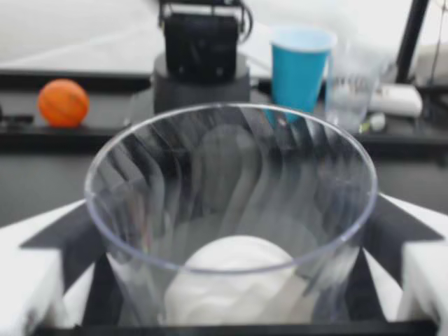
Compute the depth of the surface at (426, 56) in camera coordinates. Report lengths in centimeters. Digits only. 79.6
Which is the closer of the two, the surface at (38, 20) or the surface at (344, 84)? surface at (344, 84)
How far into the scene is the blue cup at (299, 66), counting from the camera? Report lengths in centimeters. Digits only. 59.5
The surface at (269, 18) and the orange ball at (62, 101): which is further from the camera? surface at (269, 18)
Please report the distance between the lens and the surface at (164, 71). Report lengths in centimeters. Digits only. 54.3
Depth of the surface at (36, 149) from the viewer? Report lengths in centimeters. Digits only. 55.4
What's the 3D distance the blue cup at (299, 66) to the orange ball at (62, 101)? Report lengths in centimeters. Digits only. 31.2
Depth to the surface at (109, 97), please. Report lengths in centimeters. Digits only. 67.1
